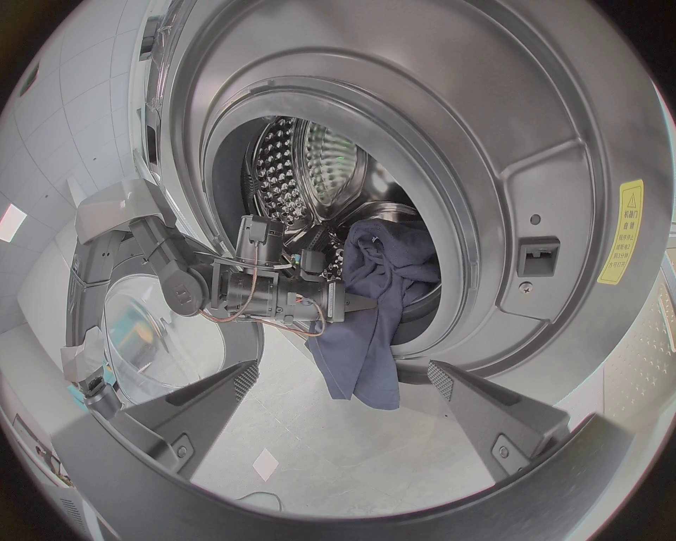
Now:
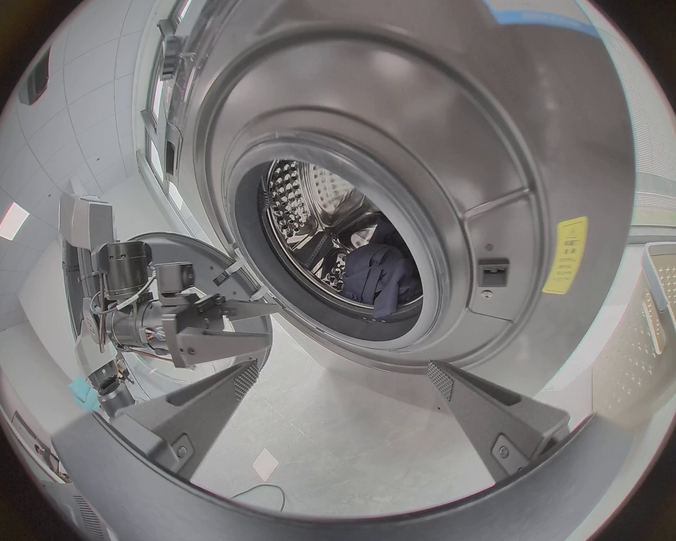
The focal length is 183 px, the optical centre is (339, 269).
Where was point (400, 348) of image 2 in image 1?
[409, 354]
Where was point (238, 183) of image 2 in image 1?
[218, 160]
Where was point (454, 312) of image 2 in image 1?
[480, 311]
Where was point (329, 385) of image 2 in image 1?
[327, 389]
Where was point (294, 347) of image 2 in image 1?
[290, 348]
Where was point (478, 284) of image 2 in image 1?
[517, 272]
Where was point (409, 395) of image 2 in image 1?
[413, 401]
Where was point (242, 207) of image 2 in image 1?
[226, 192]
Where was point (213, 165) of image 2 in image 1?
[194, 144]
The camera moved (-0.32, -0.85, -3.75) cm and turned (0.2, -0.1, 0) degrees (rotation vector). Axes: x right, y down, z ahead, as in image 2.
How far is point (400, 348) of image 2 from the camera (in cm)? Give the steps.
In image 1: (409, 354)
Lens distortion: too large to triangulate
Depth by eye ≈ 23.9 cm
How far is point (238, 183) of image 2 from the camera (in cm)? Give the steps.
In image 1: (218, 160)
Lens distortion: too large to triangulate
Depth by eye ≈ 18.4 cm
